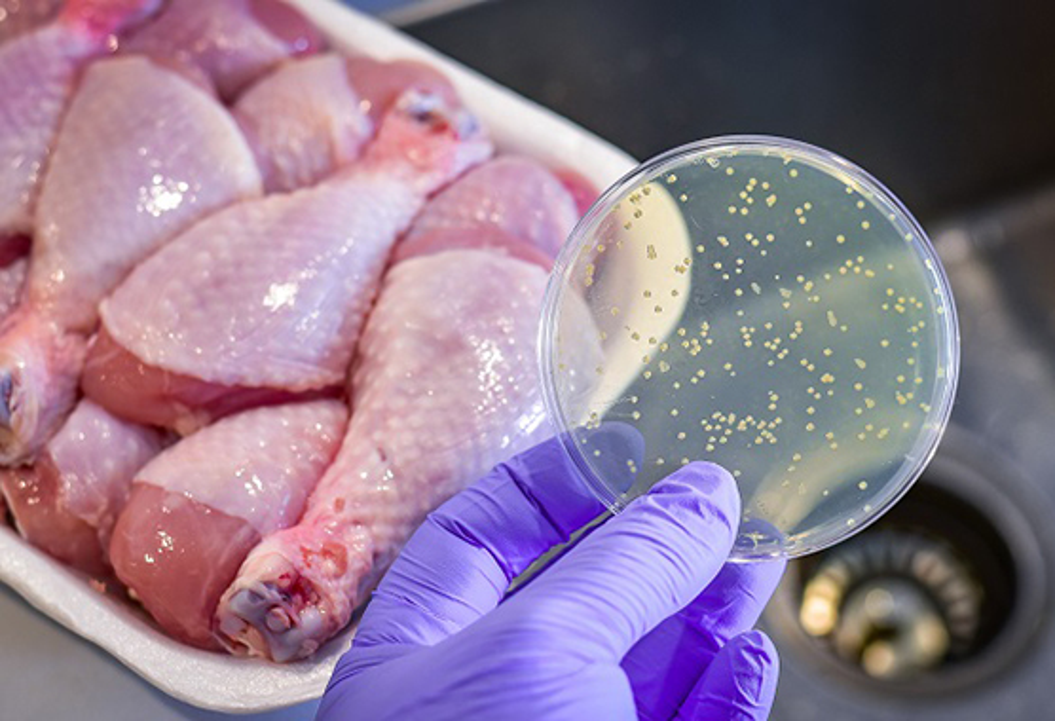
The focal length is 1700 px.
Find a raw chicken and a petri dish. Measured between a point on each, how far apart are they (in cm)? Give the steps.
Raw chicken: at (418, 405), depth ≈ 42.2 cm
Petri dish: at (752, 338), depth ≈ 39.6 cm
Offset across the image ≈ 8.1 cm
Depth offset = 42.2 - 39.6 = 2.6 cm
Total distance = √(offset across the image² + depth offset²) = √(8.1² + 2.6²) = 8.5 cm
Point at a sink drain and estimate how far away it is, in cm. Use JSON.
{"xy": [923, 585], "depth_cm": 54.7}
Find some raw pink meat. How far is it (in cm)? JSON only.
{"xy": [277, 283], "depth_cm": 43.6}
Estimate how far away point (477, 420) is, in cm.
42.1
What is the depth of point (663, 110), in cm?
60.5
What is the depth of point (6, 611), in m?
0.43
